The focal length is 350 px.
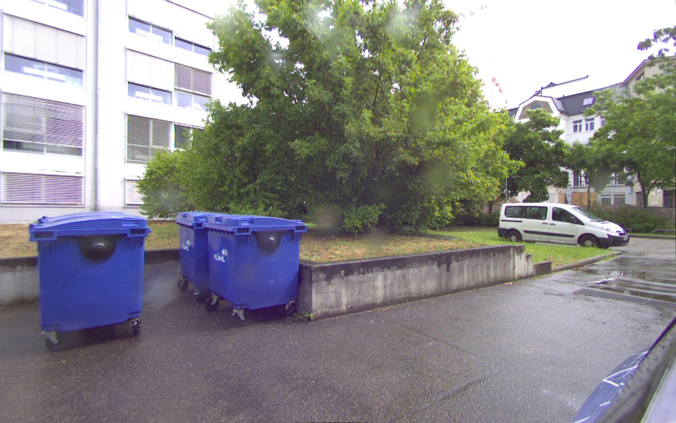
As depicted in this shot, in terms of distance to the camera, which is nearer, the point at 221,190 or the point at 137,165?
the point at 221,190

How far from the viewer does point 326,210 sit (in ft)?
30.4

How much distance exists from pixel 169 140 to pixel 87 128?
11.9 feet

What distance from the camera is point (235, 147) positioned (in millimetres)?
9409

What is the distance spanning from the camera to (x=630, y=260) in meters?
11.1

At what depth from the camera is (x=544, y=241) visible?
14.4 metres

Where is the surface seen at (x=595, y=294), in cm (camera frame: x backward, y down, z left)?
(-2807, 669, -2103)

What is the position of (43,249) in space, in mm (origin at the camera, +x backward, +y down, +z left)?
(-3402, 394, 2828)

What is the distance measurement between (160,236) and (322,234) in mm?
4129

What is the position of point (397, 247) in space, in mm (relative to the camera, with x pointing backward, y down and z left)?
(-6223, 694, -1137)

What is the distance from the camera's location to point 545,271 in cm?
864

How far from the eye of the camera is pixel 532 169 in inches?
1165

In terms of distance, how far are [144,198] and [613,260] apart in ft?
59.5

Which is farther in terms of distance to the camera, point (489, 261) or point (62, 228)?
point (489, 261)

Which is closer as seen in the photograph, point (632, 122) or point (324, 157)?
point (324, 157)

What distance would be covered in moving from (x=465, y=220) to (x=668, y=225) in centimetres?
1384

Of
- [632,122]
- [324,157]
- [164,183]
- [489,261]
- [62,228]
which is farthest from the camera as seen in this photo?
[632,122]

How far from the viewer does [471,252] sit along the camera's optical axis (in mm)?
6682

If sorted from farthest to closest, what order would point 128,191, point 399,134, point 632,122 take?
point 632,122 > point 128,191 > point 399,134

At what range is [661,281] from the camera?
307 inches

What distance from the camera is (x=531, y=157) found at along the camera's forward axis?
29476 mm

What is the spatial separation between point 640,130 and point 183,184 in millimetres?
37786

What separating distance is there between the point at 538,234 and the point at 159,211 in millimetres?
16111
